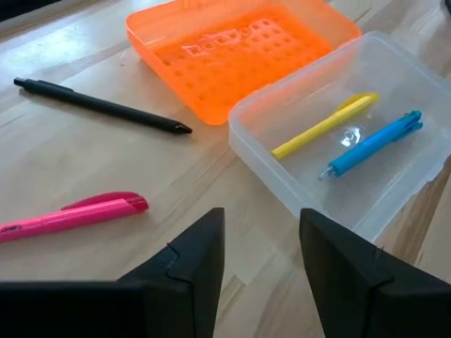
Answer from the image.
Q1. Taking image rows numbered from the bottom, is the row of the black pen at <39, 87> minus the row of the pink pen at <106, 207> negative or positive?
A1. Positive

Q2. Numbering the items starting from the image's right edge, which gets number 1, the pink pen at <106, 207> or the blue pen at <402, 127>?
A2. The blue pen

Q3. If each object's y is its pixel distance from the top edge of the image, which is nearer zero, the pink pen at <106, 207> or the blue pen at <402, 127>?
A3. The blue pen

Q4. Trimming a strip off just one side edge, which side, right or left, would you crop to cut out the black pen at <39, 87> but keep the yellow pen at <361, 101>?
A4. Left

Q5. If you push the blue pen at <402, 127> sideways from its right side, as seen from the camera, does it move toward the gripper or away from the gripper?
A5. Toward the gripper

Q6. Asked which side of the black pen at <39, 87> the yellow pen at <361, 101> is on, which answer would be the truth, right or left?
A6. Right

